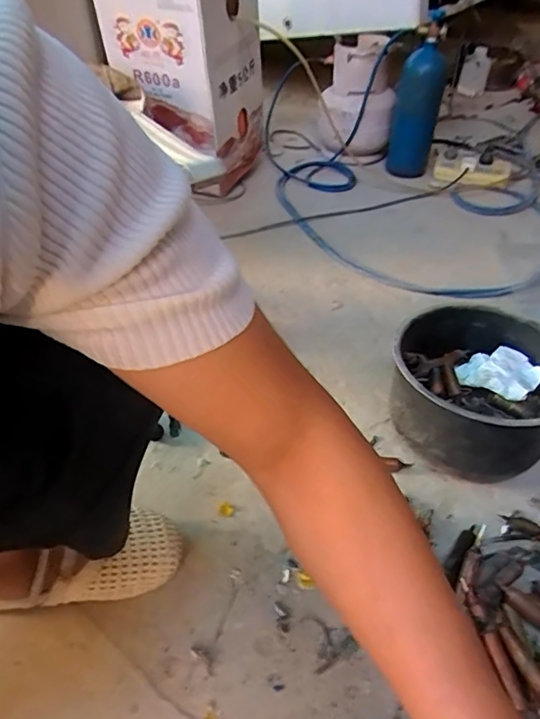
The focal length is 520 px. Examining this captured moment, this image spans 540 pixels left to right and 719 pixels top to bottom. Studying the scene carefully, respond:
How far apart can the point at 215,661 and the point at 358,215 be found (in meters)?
1.003

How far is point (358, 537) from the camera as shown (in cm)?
29.0

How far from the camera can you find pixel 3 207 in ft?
0.596

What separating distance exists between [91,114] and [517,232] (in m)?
1.153

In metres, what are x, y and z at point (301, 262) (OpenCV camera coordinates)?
(0.063, -0.196, 1.057)

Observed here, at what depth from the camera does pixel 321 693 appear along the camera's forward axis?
0.520m

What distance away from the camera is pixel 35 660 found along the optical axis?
528 millimetres

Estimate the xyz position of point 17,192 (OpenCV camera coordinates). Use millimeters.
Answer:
(-87, -57, 180)

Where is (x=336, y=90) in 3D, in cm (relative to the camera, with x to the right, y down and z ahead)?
(16.3, -66.2, 128.8)

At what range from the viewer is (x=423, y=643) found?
0.274 metres

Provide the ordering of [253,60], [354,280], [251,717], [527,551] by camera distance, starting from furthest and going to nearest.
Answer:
[253,60] > [354,280] > [527,551] > [251,717]

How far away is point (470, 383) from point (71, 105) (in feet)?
2.096

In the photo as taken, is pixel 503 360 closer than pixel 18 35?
No

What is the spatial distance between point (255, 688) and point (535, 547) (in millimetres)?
352

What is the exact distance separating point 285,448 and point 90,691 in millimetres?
387

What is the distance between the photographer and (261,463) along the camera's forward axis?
30.7cm

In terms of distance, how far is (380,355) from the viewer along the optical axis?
35.18 inches

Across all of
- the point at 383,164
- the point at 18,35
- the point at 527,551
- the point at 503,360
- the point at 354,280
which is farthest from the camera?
the point at 383,164

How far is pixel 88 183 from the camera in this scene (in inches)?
7.89

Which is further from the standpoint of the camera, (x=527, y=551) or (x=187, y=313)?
(x=527, y=551)

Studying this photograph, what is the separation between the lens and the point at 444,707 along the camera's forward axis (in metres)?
0.266

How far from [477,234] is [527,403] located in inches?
21.97

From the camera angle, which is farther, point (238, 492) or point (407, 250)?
point (407, 250)
